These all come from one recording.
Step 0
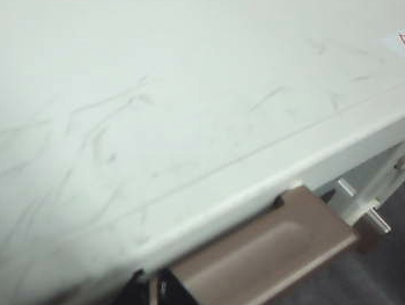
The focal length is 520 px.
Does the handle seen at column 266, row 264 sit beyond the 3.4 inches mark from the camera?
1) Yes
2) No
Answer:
1
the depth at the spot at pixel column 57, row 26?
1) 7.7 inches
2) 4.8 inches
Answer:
1
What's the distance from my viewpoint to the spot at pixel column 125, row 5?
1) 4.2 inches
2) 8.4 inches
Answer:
2
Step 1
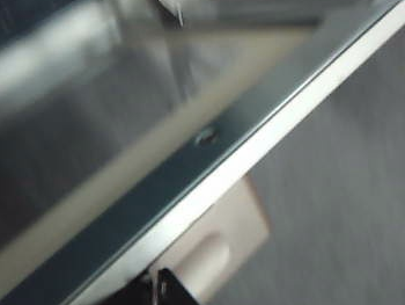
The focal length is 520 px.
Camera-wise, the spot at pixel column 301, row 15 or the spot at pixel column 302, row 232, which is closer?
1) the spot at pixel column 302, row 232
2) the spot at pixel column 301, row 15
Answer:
2
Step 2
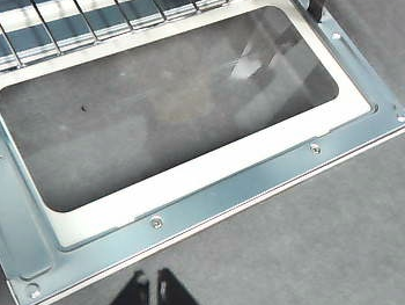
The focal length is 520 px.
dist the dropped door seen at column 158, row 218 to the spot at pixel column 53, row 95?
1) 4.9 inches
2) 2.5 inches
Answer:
1
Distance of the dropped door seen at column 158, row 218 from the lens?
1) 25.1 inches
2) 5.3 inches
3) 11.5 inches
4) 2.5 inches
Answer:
3
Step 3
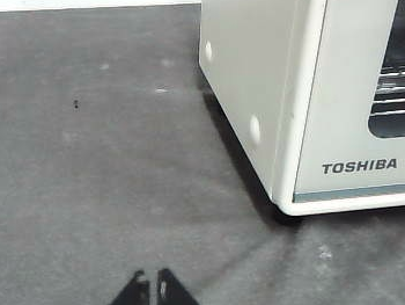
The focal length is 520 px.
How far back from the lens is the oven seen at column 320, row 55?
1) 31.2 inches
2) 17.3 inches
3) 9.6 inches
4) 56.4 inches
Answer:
3
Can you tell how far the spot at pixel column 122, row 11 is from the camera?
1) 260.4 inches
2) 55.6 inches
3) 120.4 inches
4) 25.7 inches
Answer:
4
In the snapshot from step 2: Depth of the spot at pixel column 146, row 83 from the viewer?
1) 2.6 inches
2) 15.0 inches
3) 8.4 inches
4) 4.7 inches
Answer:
2
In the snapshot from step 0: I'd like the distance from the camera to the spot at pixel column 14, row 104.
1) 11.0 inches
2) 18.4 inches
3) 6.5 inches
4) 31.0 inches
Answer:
3
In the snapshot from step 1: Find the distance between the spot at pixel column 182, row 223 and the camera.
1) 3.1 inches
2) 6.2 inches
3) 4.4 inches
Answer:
3
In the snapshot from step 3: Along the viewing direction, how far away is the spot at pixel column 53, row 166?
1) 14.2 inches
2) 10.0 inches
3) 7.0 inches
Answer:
1
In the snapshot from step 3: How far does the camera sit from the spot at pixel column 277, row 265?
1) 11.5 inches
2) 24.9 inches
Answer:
1
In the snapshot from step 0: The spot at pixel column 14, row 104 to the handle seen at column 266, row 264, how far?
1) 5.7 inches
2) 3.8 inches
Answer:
2
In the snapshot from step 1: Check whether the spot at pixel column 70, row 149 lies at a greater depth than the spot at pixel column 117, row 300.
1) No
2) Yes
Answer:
2
